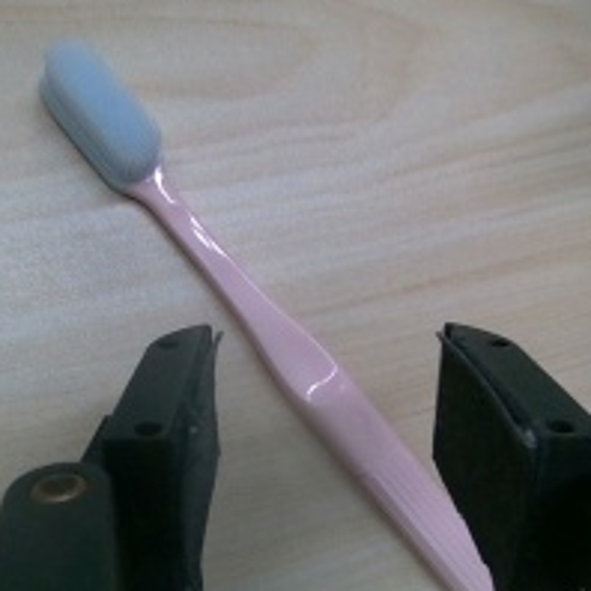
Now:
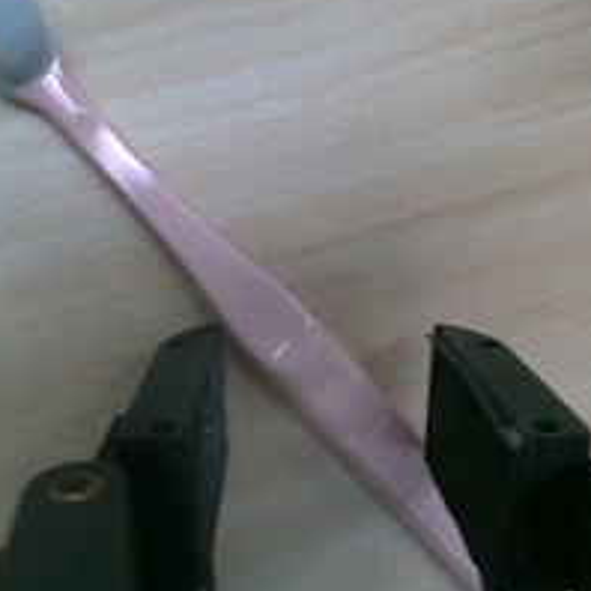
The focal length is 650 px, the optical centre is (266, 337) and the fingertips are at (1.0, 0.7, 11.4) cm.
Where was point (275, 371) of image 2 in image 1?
[308, 406]
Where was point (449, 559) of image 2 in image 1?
[447, 574]
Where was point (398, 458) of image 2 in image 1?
[405, 482]
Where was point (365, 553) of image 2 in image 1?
[367, 568]
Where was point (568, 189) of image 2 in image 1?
[539, 266]
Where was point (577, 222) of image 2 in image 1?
[548, 291]
